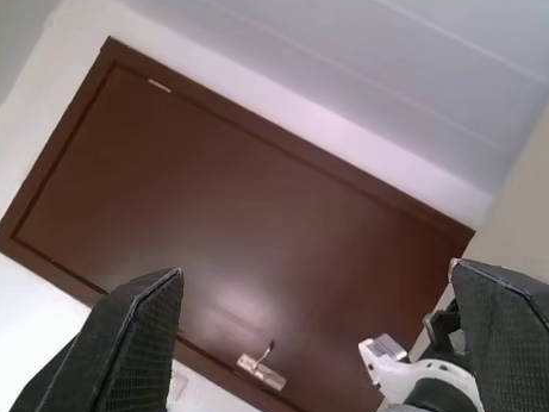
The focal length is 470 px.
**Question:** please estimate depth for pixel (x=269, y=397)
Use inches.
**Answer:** 48.7 in.

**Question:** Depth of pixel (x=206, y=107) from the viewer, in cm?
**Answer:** I'd estimate 140.3 cm.

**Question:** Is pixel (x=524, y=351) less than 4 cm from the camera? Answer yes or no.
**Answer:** No

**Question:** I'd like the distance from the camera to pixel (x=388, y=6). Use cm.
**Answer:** 91.2 cm or so.

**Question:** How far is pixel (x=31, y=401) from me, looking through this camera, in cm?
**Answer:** 6.1 cm or so.

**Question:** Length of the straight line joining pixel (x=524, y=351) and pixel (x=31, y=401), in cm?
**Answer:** Straight line: 7.4 cm.

